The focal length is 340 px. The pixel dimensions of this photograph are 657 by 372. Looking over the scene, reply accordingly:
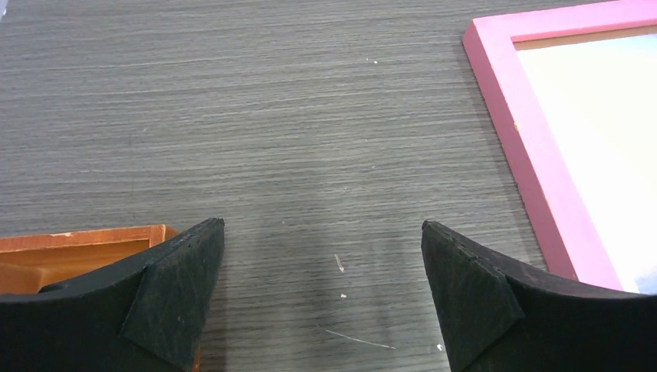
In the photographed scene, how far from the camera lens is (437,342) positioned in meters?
0.172

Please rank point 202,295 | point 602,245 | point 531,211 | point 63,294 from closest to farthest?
point 63,294 < point 202,295 < point 602,245 < point 531,211

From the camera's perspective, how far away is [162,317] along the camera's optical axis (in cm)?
9.4

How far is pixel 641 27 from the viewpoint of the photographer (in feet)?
0.791

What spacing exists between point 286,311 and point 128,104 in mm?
174

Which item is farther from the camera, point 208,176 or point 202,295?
point 208,176

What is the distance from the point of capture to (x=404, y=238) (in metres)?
0.192

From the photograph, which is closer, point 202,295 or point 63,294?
point 63,294

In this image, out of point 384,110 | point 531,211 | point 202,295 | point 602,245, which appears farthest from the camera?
point 384,110

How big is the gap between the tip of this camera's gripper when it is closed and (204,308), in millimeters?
57

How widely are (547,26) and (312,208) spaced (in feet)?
0.661

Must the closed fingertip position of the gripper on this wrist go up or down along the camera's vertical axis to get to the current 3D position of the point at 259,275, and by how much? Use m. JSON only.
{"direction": "down", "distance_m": 0.030}

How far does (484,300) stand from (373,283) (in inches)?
3.76

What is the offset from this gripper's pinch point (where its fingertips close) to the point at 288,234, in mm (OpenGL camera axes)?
(-20, -9, -44)

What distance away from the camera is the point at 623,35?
0.243 metres

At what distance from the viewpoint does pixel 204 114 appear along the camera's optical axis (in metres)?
0.223

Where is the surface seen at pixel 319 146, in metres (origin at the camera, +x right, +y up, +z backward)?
(-0.005, 0.026, -0.214)

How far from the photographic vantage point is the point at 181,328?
0.106 metres

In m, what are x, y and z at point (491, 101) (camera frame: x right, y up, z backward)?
(0.107, 0.057, -0.218)

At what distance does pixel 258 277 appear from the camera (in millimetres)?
184

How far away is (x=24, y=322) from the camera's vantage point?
0.169 ft

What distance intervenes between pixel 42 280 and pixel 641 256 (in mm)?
320

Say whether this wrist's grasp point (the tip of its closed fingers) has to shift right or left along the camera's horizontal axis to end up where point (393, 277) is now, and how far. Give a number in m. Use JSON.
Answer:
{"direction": "right", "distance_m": 0.039}

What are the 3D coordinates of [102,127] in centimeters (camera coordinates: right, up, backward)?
(-14.9, 4.0, -22.0)

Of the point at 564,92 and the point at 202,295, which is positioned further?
the point at 564,92

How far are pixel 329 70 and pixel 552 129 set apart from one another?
0.153 m

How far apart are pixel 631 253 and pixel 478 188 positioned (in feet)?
0.284
